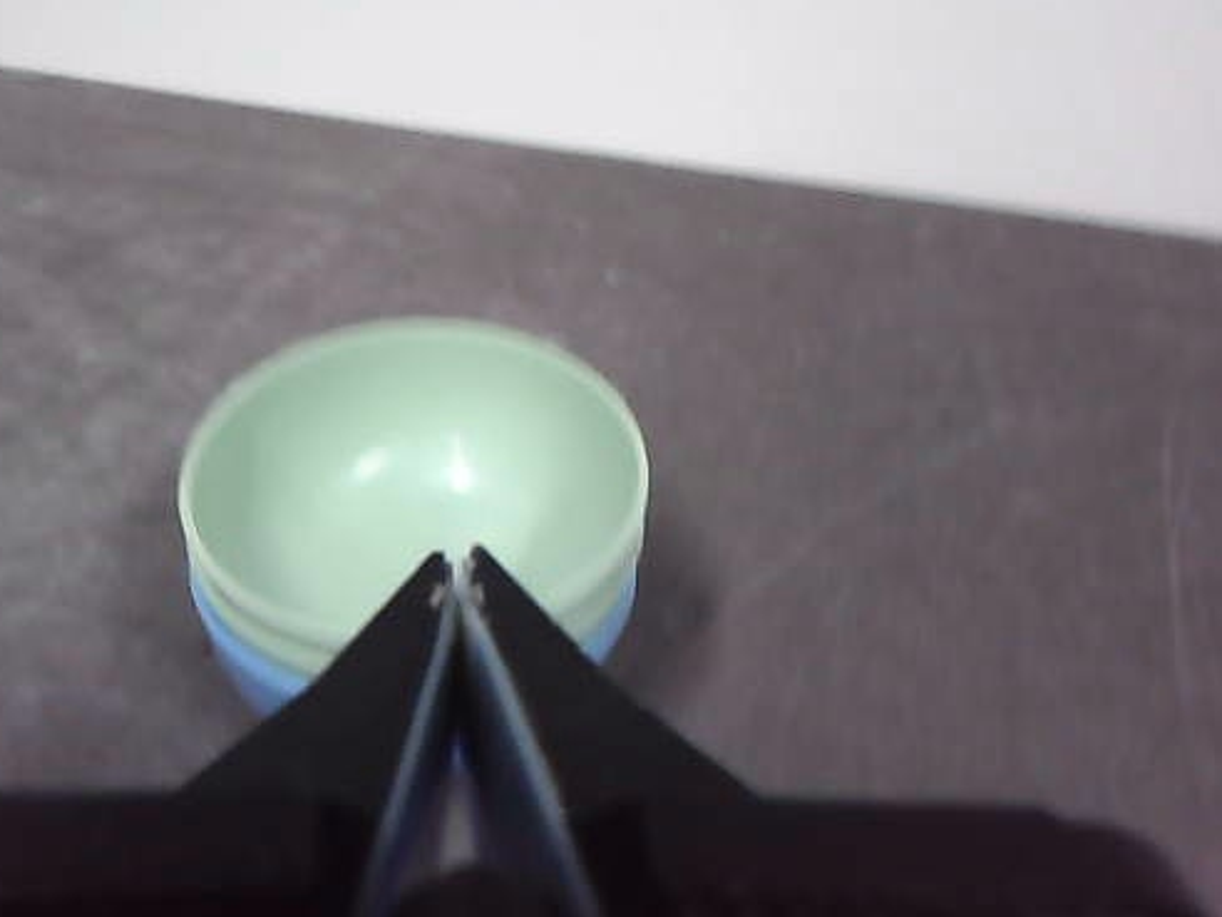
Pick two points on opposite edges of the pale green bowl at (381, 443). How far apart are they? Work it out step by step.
Physical size: about 13.2 cm
Edges: (183, 520), (643, 457)
Apparent size = sqrt((643 - 183)^2 + (520 - 457)^2) = 464 px
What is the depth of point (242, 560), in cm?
34.8
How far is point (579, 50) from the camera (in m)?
0.75
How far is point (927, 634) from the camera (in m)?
0.39
